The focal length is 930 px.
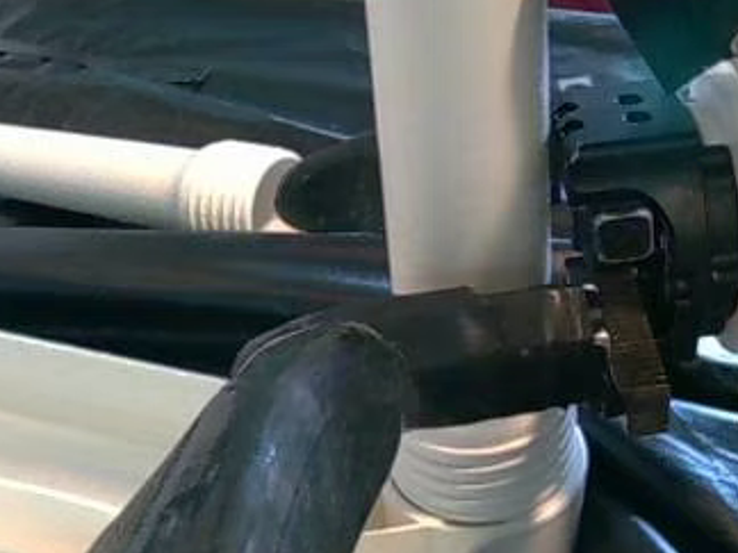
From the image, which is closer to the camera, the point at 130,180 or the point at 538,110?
the point at 538,110

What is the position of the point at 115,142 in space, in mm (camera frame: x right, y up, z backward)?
(-94, 50, -365)

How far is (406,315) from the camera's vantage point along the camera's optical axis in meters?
0.173

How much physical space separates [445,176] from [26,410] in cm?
15.5

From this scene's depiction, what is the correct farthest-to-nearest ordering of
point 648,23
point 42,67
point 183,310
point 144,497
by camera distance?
1. point 42,67
2. point 183,310
3. point 648,23
4. point 144,497

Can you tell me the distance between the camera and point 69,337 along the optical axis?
12.38 inches

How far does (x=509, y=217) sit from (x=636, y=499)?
9.4 centimetres

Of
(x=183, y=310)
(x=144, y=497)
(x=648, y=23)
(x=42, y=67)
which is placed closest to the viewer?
(x=144, y=497)

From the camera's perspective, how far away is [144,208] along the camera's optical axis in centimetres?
35.0

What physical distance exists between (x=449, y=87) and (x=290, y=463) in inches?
4.07

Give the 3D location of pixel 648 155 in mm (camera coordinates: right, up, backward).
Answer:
(53, 23, -172)

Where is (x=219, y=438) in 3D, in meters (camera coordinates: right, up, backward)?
(-0.012, -0.013, -0.075)

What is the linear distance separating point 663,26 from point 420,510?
11.4 centimetres

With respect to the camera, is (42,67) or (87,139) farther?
(42,67)

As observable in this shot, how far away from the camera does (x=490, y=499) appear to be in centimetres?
19.8

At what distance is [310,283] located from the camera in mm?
286

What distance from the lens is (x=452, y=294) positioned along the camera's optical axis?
17.5 cm

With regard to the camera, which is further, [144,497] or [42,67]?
[42,67]

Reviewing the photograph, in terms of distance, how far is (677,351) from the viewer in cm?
18.5

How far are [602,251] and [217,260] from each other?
16.3 cm

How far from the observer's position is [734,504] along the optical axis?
0.222 meters

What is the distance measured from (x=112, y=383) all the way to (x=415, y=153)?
0.127 meters

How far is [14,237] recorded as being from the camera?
343 mm
